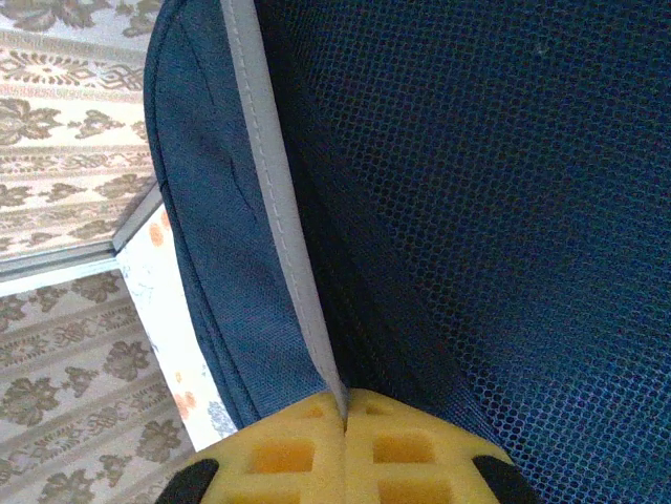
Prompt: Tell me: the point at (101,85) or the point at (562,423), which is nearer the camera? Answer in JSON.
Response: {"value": "point at (562,423)"}

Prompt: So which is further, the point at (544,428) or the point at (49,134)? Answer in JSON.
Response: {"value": "point at (49,134)"}

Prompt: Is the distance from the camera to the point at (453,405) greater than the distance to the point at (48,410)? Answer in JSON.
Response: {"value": false}

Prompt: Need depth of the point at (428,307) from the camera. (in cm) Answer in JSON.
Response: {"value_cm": 9.2}

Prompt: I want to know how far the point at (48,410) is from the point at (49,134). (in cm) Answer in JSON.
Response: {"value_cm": 42.6}

